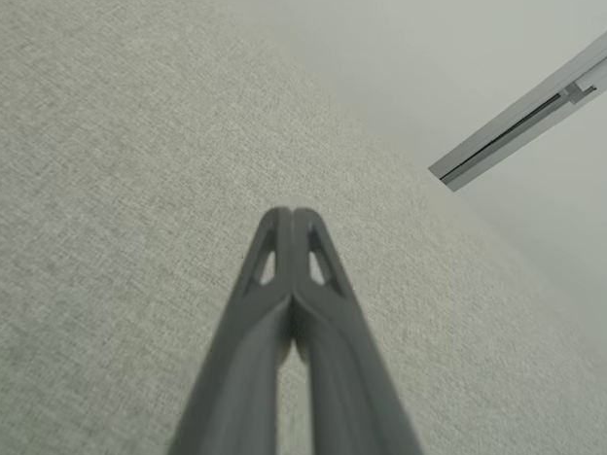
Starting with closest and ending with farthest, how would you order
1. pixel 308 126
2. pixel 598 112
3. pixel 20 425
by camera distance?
1. pixel 20 425
2. pixel 308 126
3. pixel 598 112

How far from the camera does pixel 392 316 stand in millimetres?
256

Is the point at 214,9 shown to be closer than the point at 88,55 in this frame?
No

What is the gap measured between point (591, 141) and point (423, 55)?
0.28m

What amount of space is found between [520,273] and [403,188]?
0.491ft

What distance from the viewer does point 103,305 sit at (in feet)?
0.53

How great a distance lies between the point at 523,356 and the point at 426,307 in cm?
10.1

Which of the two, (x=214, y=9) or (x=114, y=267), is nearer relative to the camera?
(x=114, y=267)

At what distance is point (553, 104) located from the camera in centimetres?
67.9

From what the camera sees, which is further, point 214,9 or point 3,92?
point 214,9

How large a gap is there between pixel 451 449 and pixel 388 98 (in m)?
0.57

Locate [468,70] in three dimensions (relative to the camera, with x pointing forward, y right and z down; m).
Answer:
(0.667, 0.237, -0.226)

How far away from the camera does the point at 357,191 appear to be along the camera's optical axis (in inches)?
12.29

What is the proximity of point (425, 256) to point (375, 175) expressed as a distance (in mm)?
70

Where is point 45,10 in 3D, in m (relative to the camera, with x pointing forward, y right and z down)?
(0.219, -0.124, -0.104)

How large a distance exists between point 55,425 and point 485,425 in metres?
0.21

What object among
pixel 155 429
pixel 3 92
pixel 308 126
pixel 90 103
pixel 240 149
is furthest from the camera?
pixel 308 126

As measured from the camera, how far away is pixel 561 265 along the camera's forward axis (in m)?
0.84

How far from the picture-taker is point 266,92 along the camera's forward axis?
313 mm

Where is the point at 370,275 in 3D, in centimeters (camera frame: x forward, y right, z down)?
(26.3, 3.6, 2.6)

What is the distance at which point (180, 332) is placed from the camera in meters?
0.17

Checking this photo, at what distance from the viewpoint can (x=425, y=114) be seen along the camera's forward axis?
72.1 centimetres

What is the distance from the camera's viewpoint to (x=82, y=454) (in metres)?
0.14
